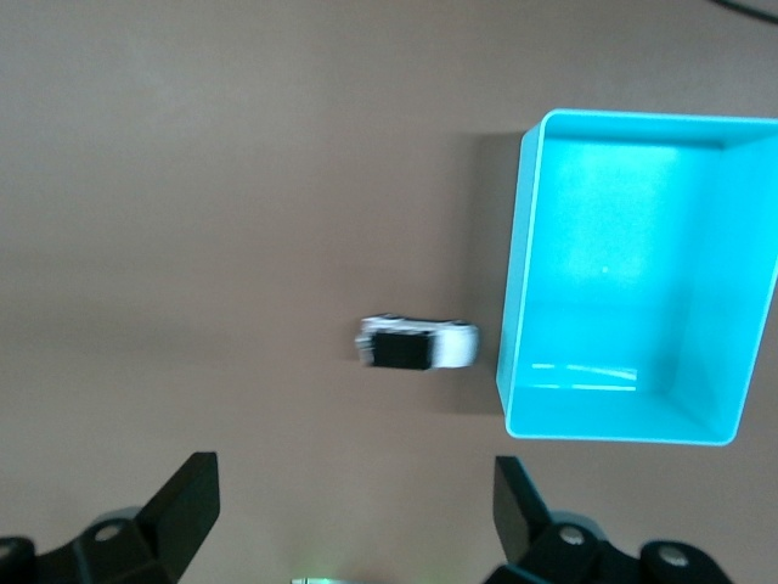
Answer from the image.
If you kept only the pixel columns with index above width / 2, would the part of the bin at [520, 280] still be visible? yes
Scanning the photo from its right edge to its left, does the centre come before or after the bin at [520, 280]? after
